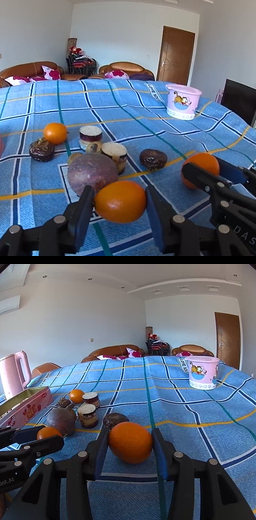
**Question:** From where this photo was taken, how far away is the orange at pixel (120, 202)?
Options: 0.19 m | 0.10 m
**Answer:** 0.10 m

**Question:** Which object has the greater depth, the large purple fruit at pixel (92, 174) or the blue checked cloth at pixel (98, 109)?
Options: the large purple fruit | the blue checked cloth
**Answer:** the blue checked cloth

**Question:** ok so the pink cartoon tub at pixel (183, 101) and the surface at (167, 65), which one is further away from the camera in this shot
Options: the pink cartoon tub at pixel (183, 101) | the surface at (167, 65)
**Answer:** the surface at (167, 65)

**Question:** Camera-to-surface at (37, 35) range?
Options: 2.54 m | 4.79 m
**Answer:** 2.54 m

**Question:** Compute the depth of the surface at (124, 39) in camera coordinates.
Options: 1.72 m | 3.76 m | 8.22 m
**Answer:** 3.76 m

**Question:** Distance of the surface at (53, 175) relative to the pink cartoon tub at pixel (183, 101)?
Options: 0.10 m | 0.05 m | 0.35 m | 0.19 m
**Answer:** 0.35 m

